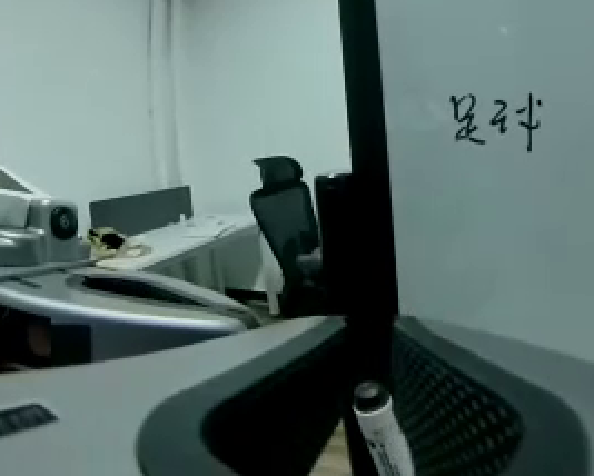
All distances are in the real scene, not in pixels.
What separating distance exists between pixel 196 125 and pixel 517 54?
2620 mm

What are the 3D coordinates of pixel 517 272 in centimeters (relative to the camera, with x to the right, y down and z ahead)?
(11.7, 2.4, 16.1)

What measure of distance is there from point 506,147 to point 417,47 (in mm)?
71

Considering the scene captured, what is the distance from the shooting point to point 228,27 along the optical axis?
2177 mm

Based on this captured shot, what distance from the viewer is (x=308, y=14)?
1.93 meters

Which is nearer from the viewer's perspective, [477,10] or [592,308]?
[477,10]

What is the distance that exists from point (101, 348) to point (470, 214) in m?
0.17

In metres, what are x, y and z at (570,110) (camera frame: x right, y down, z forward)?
(0.137, -0.060, 0.126)

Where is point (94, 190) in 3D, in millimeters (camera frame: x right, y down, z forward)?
(-1249, -241, 1991)

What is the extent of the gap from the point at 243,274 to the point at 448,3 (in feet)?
8.33

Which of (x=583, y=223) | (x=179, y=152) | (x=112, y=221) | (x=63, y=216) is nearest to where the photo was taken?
(x=583, y=223)

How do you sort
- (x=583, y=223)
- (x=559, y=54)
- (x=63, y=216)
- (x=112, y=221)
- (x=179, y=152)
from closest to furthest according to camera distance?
(x=559, y=54) < (x=583, y=223) < (x=63, y=216) < (x=112, y=221) < (x=179, y=152)

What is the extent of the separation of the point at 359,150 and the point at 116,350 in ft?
0.47

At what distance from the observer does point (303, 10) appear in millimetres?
1929

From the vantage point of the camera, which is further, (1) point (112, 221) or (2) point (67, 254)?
(1) point (112, 221)

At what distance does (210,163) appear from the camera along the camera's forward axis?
2.52 metres

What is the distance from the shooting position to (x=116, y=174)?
212.6cm

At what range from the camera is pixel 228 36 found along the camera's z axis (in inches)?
86.46

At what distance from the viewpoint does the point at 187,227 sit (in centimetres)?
225.4

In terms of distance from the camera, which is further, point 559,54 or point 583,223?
point 583,223

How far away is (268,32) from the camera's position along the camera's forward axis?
2069 mm

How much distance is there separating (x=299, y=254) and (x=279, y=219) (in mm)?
205

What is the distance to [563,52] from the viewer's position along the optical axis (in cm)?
11.8
